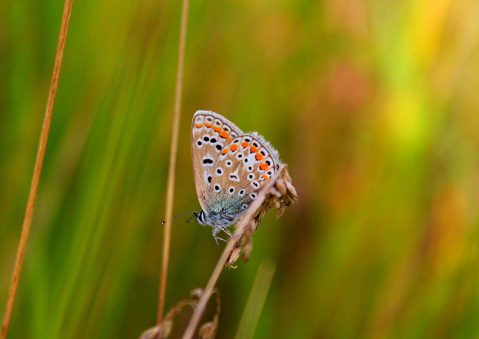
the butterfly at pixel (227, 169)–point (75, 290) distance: 3 centimeters
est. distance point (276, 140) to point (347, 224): 2 centimeters
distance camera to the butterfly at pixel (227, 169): 8 centimeters
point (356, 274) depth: 8 centimeters
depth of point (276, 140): 8 centimeters
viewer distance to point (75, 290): 6 centimeters
